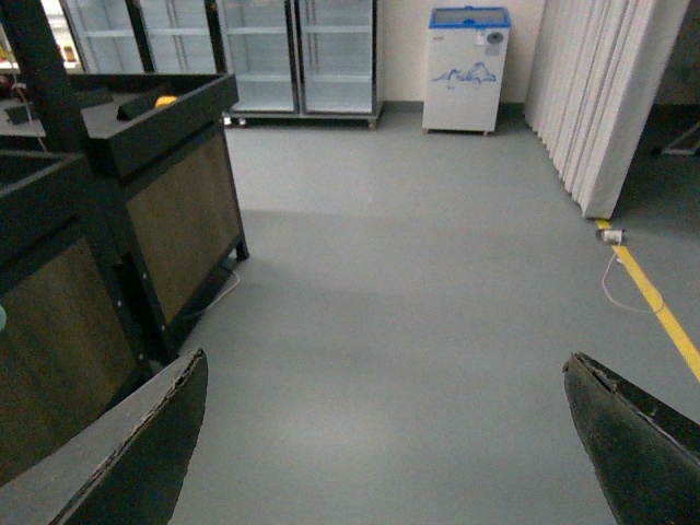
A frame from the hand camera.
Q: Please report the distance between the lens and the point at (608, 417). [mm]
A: Estimated at 84 mm.
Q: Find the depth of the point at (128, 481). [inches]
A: It's about 2.8 in away.
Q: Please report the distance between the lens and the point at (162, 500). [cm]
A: That's 8.1 cm.
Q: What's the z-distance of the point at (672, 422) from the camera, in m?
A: Around 0.074 m.
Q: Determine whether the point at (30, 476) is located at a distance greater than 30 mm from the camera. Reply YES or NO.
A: YES.
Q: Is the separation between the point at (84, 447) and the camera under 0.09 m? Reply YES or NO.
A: YES.
